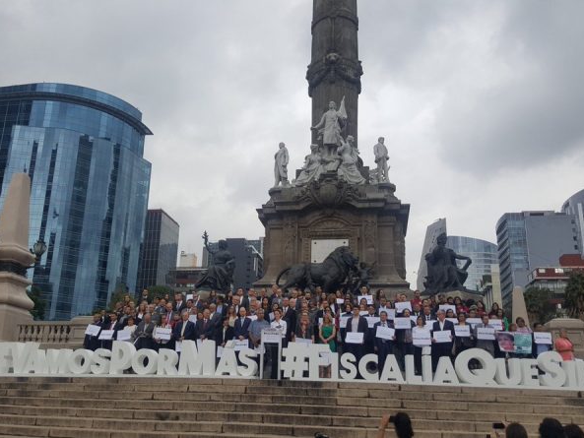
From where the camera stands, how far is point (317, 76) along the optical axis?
30.8 meters

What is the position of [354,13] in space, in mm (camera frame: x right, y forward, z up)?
(3378, 32358, 11208)

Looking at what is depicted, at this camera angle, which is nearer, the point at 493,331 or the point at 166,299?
the point at 493,331

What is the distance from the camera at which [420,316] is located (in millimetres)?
14309

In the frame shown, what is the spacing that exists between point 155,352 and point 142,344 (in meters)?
1.89

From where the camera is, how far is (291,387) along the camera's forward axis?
1133 cm

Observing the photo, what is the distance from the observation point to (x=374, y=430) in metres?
9.47

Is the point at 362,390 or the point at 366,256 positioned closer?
the point at 362,390

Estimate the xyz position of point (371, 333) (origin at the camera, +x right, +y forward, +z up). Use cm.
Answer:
(183, 1366, -262)

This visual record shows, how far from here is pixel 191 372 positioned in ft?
40.4

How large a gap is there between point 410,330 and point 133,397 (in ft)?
20.8

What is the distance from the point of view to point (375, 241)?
25.2 meters

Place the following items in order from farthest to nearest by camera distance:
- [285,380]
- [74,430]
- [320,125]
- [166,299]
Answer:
[320,125], [166,299], [285,380], [74,430]

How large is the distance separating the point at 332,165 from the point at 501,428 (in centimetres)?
2208

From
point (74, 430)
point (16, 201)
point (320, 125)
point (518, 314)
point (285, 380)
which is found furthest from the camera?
point (320, 125)

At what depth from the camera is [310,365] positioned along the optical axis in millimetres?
11792

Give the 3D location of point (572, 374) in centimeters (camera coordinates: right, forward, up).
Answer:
(542, 1156, -300)

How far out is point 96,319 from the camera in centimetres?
1552

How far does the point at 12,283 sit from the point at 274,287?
874 cm

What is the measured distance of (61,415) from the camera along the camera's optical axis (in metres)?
10.7

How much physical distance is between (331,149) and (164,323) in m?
14.8

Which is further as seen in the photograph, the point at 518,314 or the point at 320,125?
the point at 320,125

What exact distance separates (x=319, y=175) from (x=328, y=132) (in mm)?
2438
